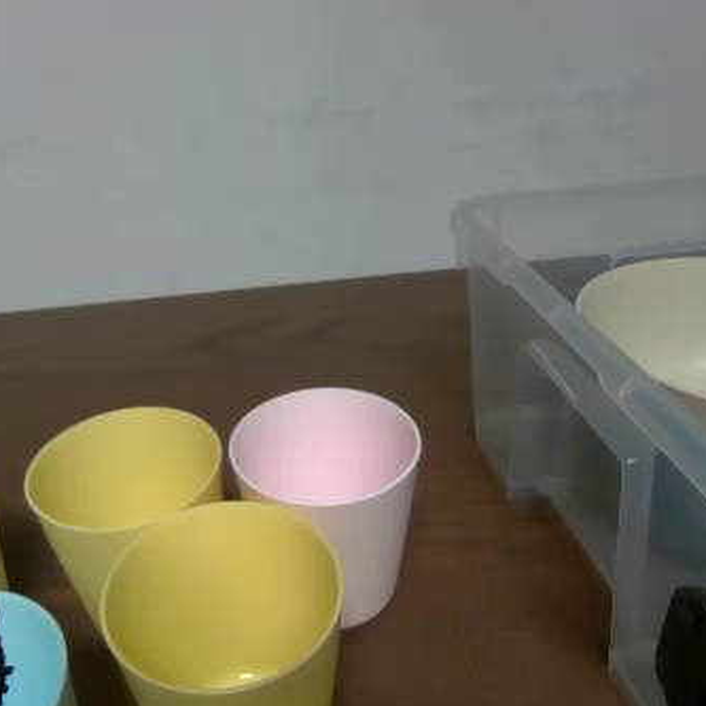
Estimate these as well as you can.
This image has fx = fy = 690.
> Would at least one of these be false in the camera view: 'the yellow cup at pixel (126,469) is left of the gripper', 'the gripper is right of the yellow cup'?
no
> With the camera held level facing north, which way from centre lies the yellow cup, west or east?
west
